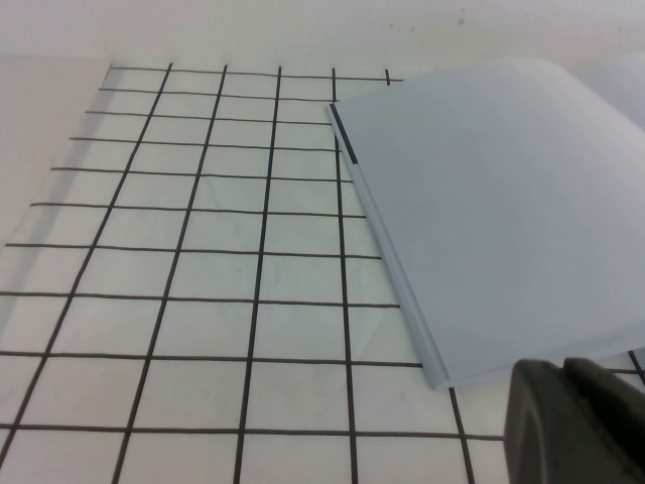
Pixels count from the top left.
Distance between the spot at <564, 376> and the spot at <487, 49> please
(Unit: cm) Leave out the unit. 55.9
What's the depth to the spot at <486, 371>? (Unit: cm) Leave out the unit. 32.4
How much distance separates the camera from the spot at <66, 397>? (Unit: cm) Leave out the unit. 30.5
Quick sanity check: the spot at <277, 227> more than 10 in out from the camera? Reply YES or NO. YES
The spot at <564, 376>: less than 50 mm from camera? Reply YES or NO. NO
